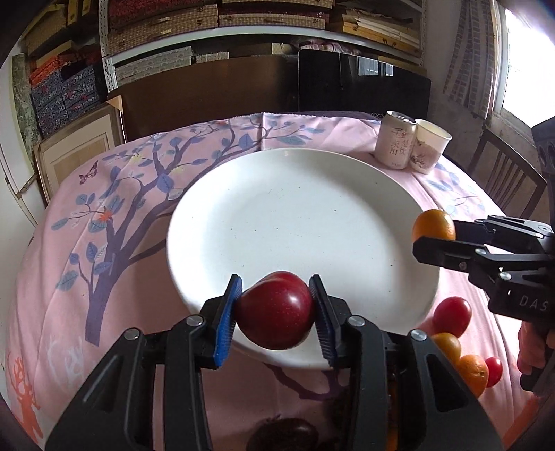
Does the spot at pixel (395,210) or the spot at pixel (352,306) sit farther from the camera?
the spot at pixel (395,210)
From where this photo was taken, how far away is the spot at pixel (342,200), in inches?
9.6 inches
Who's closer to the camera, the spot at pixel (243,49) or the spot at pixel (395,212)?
the spot at pixel (395,212)
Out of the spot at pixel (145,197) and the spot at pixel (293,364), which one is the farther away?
the spot at pixel (145,197)
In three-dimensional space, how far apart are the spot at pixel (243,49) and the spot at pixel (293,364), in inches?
48.8 inches
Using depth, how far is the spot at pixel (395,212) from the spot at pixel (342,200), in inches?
2.6 inches
